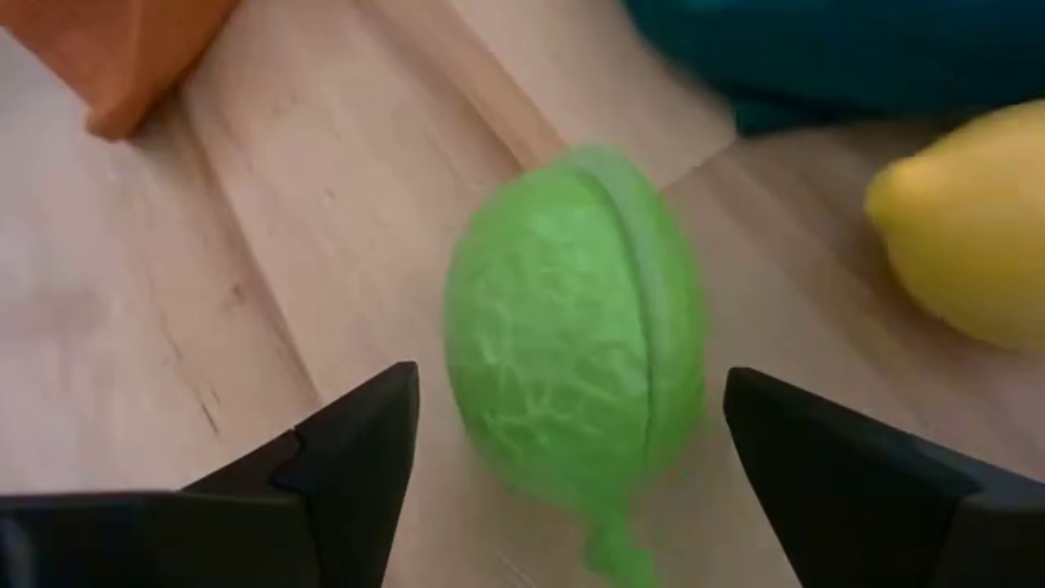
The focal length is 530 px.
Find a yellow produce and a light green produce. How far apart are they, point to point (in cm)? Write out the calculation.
Yellow produce: pixel (964, 213), depth ≈ 8.7 cm
Light green produce: pixel (570, 376), depth ≈ 9.0 cm
Difference in the image plane ≈ 7.1 cm
Depth difference = 9.0 - 8.7 = 0.3 cm
Straight-line distance = sqrt(difference in the image plane^2 + depth difference^2) = sqrt(7.1^2 + 0.3^2) = 7.1 cm
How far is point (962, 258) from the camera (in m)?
0.09
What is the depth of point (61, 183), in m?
0.19
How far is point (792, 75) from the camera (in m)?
0.12
